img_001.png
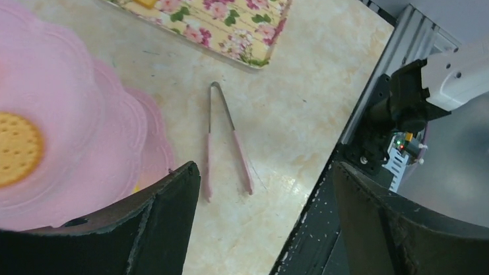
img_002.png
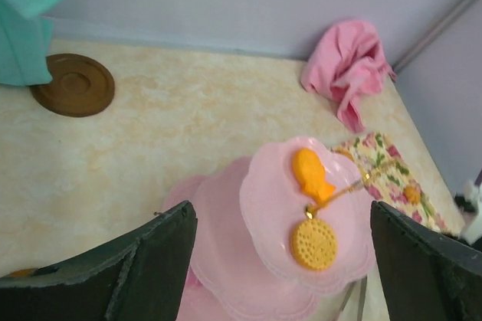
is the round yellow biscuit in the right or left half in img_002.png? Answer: Right.
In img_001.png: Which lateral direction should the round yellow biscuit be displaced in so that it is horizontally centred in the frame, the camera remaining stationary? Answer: Right.
